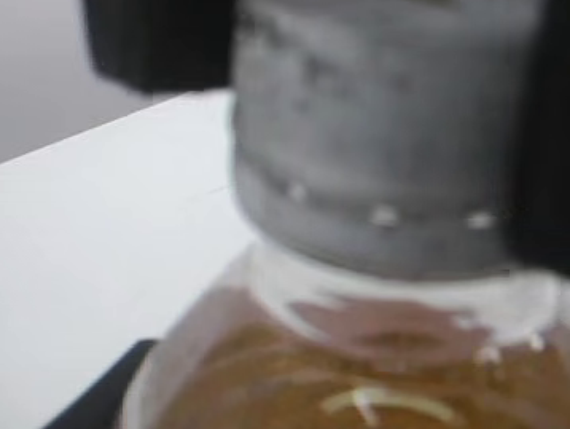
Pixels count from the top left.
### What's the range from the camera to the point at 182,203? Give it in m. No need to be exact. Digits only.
0.45

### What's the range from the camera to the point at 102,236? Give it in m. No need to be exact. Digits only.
0.42

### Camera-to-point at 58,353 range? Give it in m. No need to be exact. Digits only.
0.34

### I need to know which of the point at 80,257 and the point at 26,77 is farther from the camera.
point at 26,77

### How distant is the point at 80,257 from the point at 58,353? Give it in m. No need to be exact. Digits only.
0.07

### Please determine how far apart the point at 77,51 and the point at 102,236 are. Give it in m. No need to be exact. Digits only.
0.32

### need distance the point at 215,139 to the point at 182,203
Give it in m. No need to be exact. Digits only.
0.09

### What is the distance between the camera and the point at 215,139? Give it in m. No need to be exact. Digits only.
0.53

